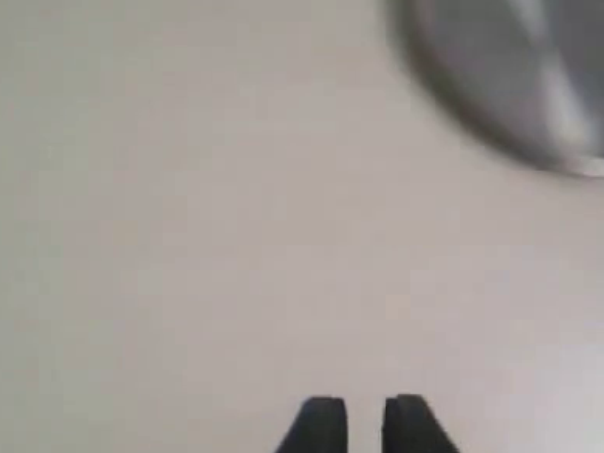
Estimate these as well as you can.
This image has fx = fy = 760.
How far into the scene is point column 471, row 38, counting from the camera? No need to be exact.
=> 47 centimeters.
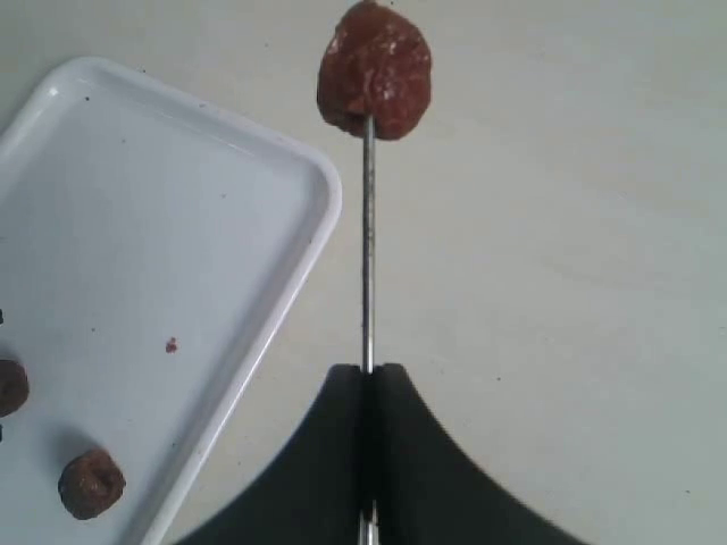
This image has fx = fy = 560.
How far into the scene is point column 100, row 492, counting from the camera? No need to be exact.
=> 23 centimeters.
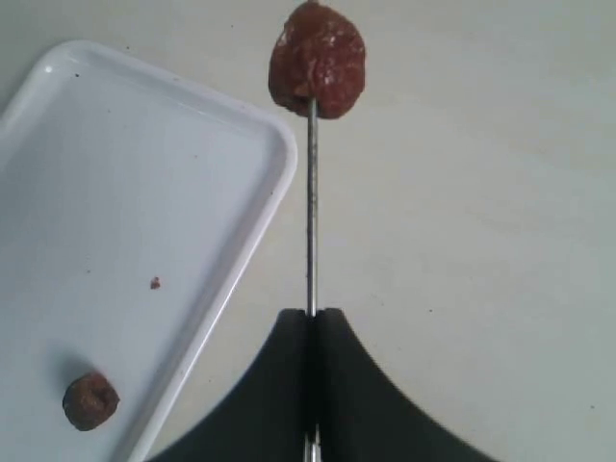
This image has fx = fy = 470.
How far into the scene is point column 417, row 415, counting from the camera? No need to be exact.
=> 7 centimeters.
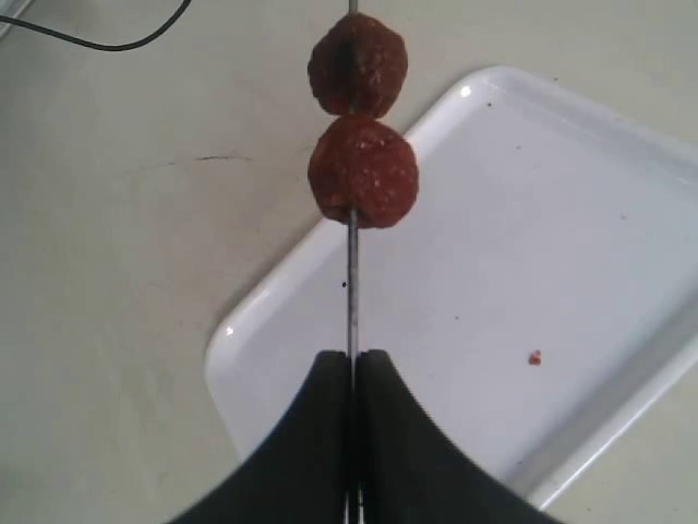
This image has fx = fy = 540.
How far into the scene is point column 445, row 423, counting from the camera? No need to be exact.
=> 25 centimeters.
